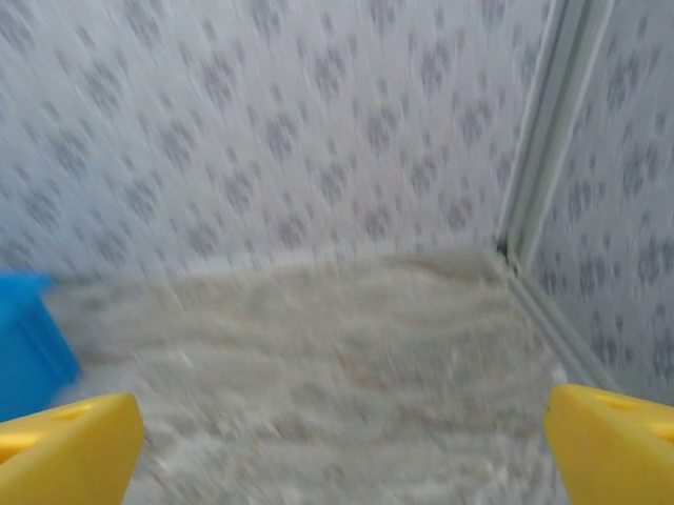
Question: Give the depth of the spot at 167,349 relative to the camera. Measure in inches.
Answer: 17.0 inches

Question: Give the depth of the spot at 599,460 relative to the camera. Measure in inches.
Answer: 3.0 inches

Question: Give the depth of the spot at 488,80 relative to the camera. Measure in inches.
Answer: 18.3 inches

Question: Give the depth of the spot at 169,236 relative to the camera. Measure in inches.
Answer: 20.7 inches

